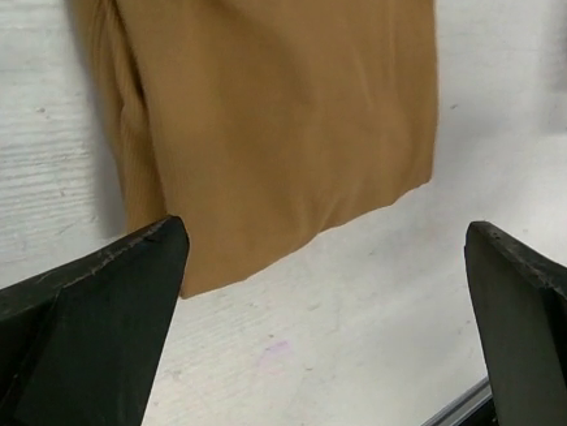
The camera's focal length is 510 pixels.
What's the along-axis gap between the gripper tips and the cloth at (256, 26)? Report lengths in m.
Looking down the gripper's axis, the fingertips are behind the cloth at (256, 26) by 0.111 meters.

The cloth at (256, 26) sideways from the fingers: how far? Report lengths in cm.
The lateral move that lines the hand up with the cloth at (256, 26) is 3.3 centimeters left.

